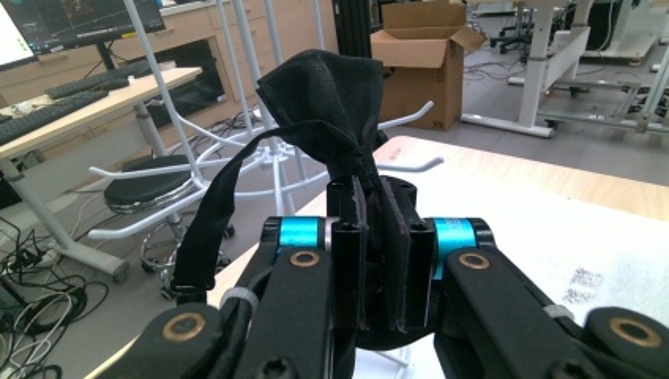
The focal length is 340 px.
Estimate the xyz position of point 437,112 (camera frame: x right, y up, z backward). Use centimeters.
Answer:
(62.2, 46.3, -206.5)

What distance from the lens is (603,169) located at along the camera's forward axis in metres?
1.543

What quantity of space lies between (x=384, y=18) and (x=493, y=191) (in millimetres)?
2130

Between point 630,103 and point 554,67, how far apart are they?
462 millimetres

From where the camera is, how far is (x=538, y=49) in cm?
169.0

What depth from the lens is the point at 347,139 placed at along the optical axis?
0.111 metres

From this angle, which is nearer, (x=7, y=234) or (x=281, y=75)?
(x=281, y=75)

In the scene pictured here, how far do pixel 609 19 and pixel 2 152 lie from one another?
363.0cm

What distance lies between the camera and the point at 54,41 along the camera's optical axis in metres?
1.331

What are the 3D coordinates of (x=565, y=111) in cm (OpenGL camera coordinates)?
(138.1, 46.8, -203.2)

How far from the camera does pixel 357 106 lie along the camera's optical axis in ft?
0.412

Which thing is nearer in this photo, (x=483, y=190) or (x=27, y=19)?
(x=483, y=190)

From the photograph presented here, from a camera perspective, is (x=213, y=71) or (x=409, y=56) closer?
(x=409, y=56)

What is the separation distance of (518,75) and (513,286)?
3.226 m

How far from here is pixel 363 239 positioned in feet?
0.270

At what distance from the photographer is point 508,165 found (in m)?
0.562

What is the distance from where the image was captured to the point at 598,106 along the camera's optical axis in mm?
2010

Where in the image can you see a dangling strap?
[209,229]
